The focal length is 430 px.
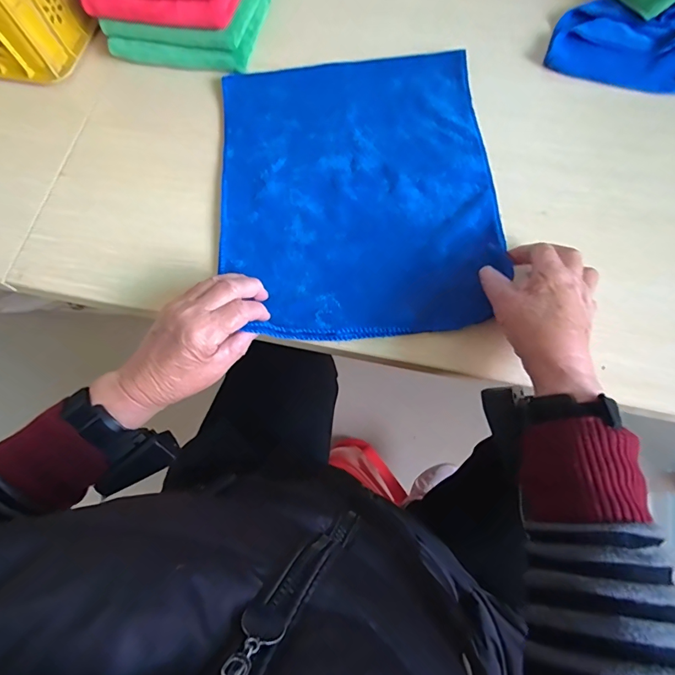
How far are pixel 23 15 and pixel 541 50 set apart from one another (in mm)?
582

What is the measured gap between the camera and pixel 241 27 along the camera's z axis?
0.499 meters

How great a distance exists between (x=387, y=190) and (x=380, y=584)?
0.355m

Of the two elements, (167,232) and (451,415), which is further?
(451,415)

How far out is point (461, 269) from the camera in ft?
1.314

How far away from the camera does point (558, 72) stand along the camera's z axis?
49.5 centimetres

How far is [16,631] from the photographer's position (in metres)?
0.137

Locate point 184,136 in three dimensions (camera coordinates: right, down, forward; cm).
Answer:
(-17.3, -22.8, 49.1)

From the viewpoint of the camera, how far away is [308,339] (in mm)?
391

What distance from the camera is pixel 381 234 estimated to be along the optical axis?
424 mm

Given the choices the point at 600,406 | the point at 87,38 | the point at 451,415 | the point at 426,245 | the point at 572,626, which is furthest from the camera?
the point at 451,415

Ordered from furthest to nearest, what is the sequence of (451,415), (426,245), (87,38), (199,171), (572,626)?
(451,415), (87,38), (199,171), (426,245), (572,626)

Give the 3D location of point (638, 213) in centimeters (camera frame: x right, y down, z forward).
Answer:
(29.8, -12.2, 43.0)

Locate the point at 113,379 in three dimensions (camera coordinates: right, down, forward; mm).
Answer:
(-187, 35, 362)

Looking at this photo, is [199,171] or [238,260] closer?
[238,260]

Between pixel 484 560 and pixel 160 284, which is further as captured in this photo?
pixel 484 560

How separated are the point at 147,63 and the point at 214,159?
0.627 feet

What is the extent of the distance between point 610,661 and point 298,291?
13.04 inches

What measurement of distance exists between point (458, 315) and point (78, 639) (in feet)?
1.093

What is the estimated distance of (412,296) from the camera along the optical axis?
39.6 cm

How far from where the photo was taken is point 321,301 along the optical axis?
40.3 cm

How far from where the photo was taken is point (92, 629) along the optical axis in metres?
0.139

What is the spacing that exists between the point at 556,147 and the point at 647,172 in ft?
0.301
